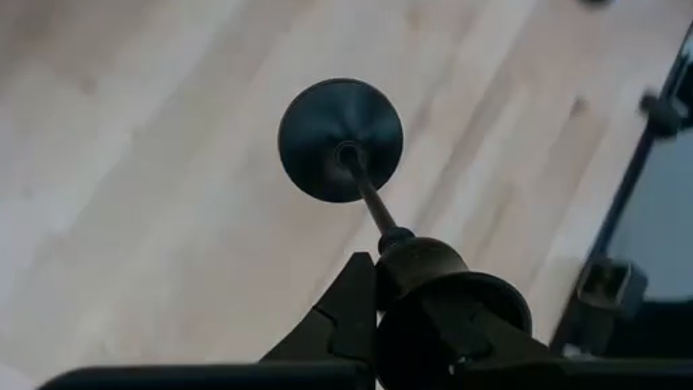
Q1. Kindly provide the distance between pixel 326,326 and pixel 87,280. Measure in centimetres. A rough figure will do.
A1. Roughly 32 cm.

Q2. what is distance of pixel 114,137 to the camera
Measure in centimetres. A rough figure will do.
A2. 33 cm or so.

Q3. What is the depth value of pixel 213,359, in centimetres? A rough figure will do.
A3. It's about 34 cm away.

